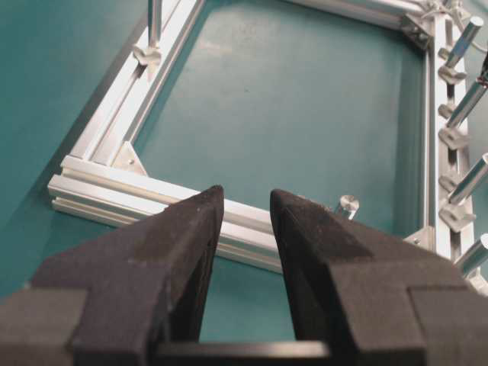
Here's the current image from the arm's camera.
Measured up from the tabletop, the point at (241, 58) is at 0 millimetres.
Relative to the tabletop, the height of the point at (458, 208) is 34 millimetres.
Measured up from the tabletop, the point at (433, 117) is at 25 millimetres.
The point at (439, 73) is 31 millimetres above the tabletop.
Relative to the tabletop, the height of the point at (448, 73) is 34 millimetres.
